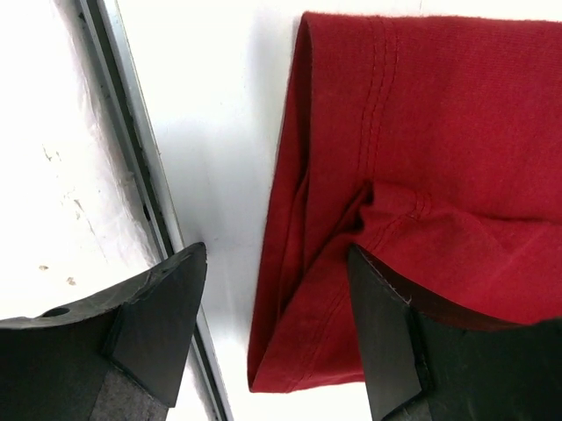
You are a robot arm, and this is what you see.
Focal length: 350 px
**Question:** Am I to the right of the red cloth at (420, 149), meaning I should slide left? Write 1 for yes and 0 for no.
**Answer:** 0

**Question:** Quick one: depth of the red cloth? Roughly is fine.
**Answer:** About 12 cm.

